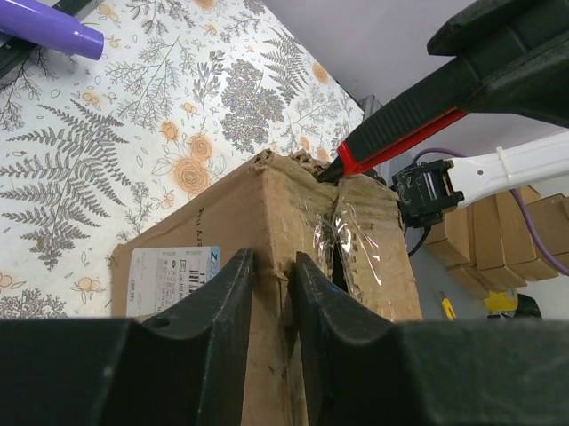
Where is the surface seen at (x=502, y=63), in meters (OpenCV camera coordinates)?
(0.080, -0.055, 0.123)

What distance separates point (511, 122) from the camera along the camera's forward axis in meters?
0.690

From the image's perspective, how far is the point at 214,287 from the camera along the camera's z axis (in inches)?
3.94

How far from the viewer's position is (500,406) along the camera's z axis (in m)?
0.029

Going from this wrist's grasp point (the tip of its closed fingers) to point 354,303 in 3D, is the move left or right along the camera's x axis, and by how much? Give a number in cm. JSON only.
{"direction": "right", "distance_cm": 2.1}

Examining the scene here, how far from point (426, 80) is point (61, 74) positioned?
32.8cm

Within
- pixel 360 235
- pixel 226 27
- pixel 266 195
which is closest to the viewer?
pixel 266 195

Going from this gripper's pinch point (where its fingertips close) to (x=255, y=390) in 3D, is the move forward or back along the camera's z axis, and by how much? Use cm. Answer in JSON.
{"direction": "back", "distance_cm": 2.4}

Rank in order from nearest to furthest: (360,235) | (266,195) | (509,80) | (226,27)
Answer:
1. (509,80)
2. (266,195)
3. (360,235)
4. (226,27)

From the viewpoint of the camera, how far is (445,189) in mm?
460

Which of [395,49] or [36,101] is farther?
[395,49]

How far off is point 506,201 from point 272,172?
71.1 centimetres

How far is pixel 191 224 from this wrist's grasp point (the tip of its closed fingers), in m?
0.059

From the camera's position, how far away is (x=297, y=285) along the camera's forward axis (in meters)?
0.102

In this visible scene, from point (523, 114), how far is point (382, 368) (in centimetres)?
14.2

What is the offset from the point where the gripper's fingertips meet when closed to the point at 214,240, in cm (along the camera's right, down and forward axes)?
(-2.9, -0.7, 1.8)

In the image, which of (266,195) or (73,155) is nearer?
(266,195)

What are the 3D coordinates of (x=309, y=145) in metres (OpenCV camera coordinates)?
(0.050, -0.110, 0.540)

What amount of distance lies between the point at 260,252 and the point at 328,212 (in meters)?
0.047

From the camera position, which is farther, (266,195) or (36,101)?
(36,101)

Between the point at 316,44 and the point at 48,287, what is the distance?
1.960ft

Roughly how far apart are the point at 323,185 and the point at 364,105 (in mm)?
605

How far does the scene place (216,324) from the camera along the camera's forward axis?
0.073 m

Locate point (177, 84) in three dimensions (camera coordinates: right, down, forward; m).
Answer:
(-0.117, -0.154, 0.406)

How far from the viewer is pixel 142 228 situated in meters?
0.328

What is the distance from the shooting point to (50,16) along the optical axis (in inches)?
10.91

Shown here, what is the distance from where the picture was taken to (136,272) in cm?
23.0
